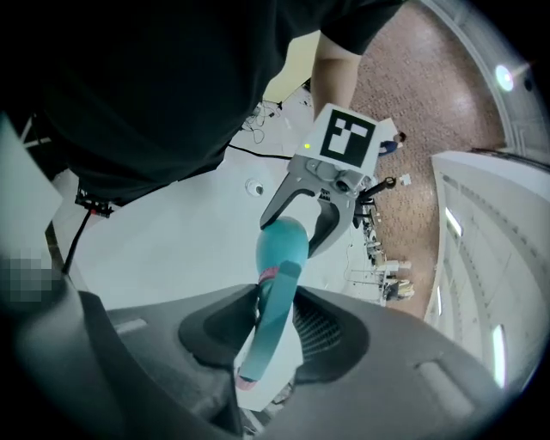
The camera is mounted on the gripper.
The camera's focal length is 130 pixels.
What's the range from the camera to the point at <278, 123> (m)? about 1.727 m
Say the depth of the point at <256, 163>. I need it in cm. about 41.8 cm
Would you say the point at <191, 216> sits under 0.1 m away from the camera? no
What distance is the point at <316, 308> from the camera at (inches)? about 2.9 in
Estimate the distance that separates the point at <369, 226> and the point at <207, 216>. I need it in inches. about 176.2 in
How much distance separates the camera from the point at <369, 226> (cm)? about 354.3 cm
